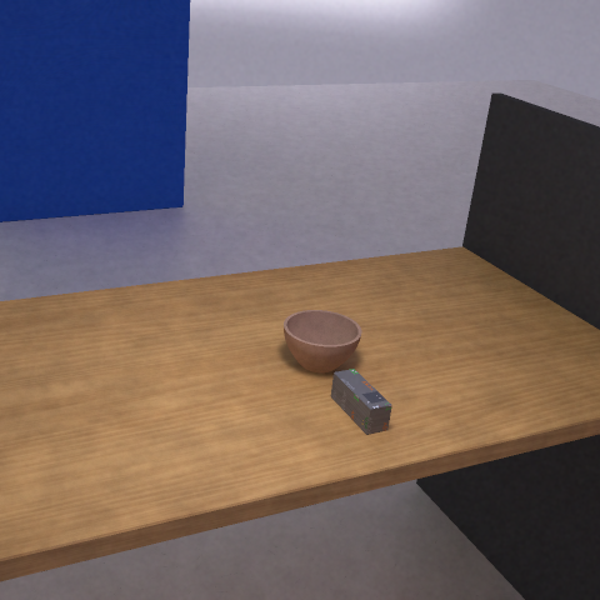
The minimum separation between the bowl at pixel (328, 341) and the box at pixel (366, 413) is 32 mm.
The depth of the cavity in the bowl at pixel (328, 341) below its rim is 57 mm.
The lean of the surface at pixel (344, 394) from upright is 1 deg.
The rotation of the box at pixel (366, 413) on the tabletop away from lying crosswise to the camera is 63 deg.
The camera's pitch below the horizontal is 26 deg.
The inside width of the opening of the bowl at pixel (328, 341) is 101 mm.
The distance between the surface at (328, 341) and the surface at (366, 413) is 203 mm.
